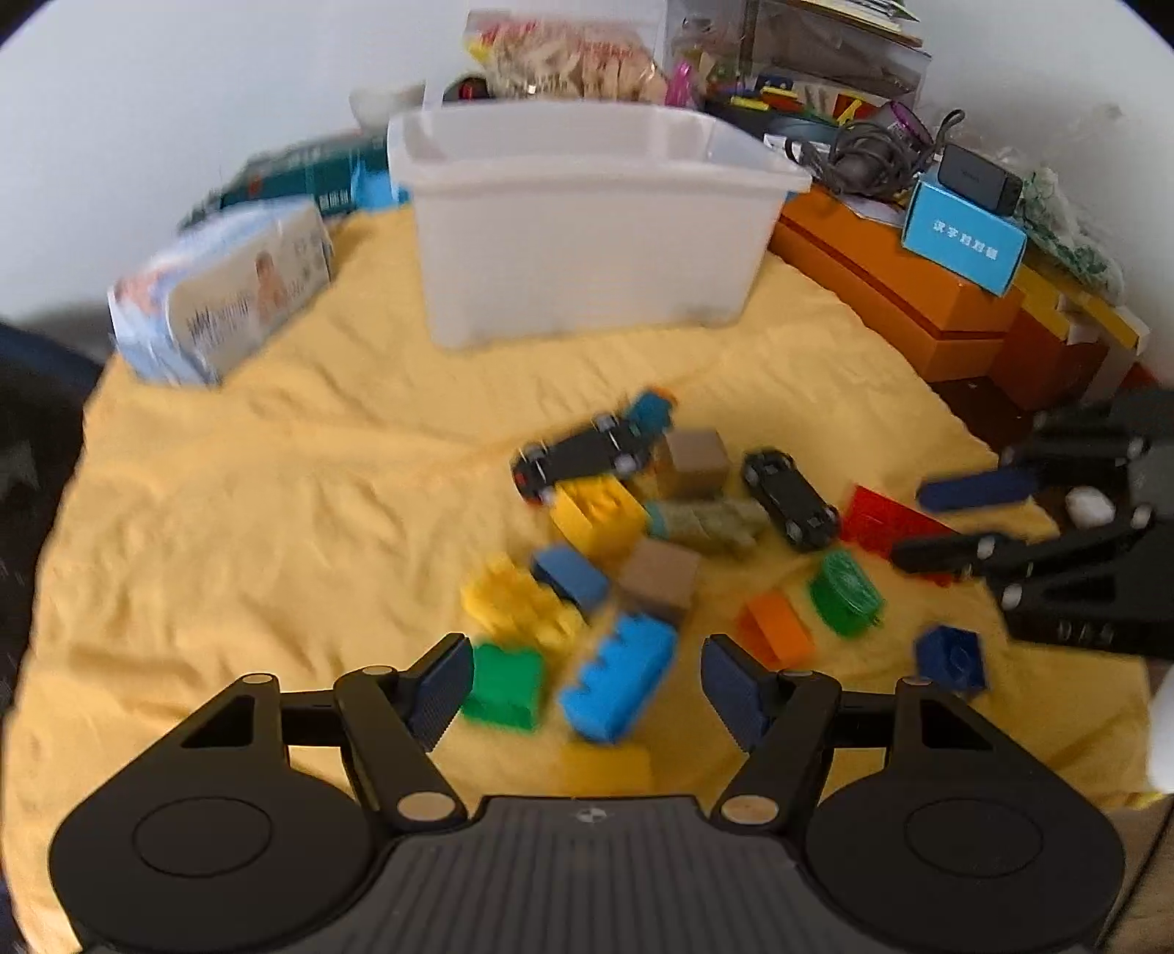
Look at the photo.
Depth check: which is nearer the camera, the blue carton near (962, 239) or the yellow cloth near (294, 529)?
the yellow cloth
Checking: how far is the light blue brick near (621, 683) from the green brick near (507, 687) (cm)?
4.1 centimeters
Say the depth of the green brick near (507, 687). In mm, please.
183 millimeters
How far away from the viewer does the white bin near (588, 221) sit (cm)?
29.5 centimeters
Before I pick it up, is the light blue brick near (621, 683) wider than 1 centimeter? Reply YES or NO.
YES
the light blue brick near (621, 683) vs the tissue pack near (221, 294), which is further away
the tissue pack
